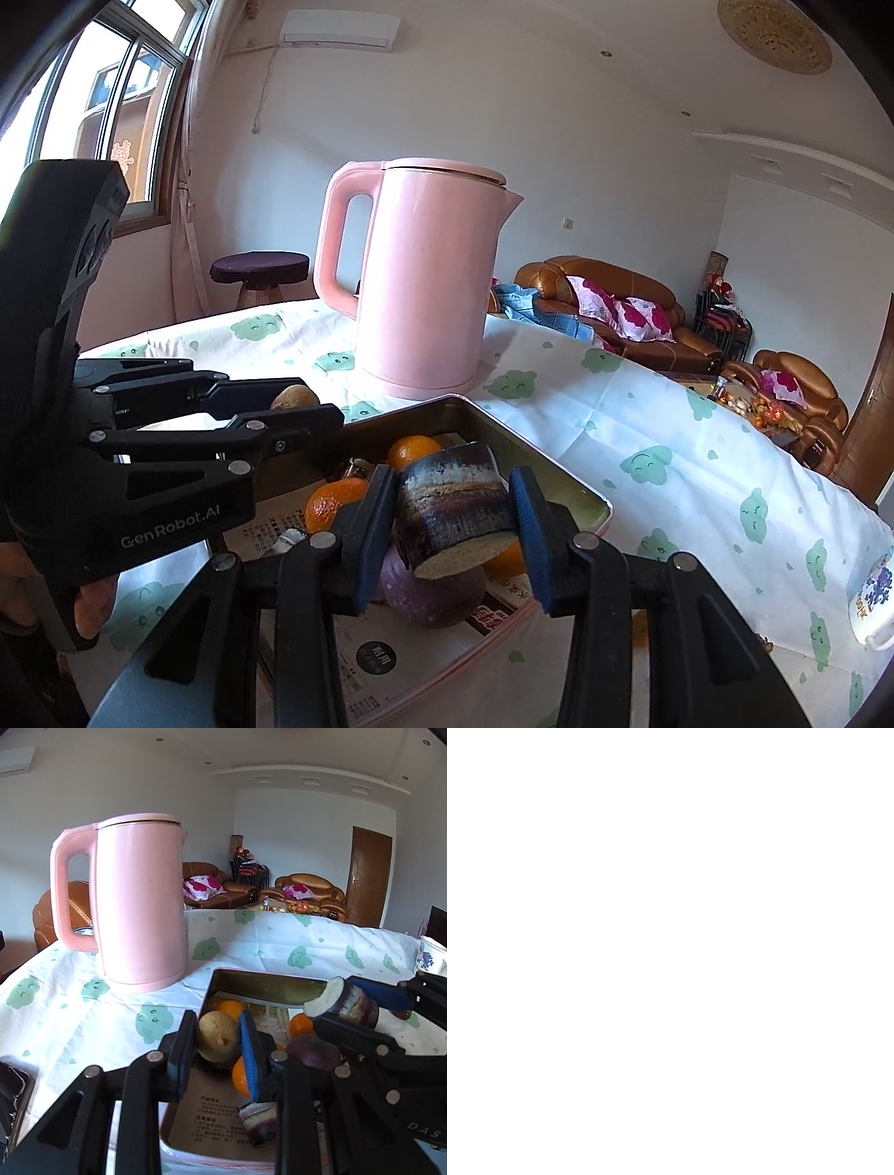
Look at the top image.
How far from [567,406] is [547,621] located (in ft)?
0.797

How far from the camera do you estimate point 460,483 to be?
0.103 m

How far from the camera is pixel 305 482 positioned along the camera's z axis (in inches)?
8.12

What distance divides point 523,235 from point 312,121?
1.811 m

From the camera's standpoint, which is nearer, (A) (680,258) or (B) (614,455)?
(B) (614,455)

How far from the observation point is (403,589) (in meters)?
0.127

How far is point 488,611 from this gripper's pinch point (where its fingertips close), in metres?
0.090

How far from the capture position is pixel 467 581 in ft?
0.436

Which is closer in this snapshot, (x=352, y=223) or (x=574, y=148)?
(x=352, y=223)

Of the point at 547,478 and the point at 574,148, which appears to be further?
the point at 574,148

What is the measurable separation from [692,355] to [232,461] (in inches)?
127.71

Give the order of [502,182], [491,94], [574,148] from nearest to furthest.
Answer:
[502,182] < [491,94] < [574,148]

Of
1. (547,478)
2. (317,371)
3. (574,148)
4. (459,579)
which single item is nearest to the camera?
(459,579)

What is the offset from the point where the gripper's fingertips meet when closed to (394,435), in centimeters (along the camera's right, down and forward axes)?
(-4.1, -0.2, 10.7)

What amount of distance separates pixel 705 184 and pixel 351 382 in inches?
182.48

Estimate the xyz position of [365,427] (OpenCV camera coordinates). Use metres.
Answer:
(-0.055, 0.027, 0.217)

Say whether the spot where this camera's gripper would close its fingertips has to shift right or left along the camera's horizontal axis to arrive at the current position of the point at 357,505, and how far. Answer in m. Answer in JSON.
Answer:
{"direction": "left", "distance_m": 0.029}

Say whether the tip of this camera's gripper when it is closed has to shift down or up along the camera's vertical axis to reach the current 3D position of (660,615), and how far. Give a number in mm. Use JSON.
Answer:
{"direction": "down", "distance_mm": 17}

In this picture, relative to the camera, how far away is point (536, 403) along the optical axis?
36.7 cm

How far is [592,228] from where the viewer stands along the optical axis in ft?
8.708

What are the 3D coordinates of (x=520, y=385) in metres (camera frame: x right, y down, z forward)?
(0.080, -0.001, 0.388)

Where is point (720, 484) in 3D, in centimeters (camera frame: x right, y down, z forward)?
(28.2, 10.4, 26.8)

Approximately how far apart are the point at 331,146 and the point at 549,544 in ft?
8.059

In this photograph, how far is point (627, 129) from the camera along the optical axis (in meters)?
2.228

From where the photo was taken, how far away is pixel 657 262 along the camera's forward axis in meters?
3.033

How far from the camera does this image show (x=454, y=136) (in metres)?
1.965

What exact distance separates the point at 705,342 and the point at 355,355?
11.742ft
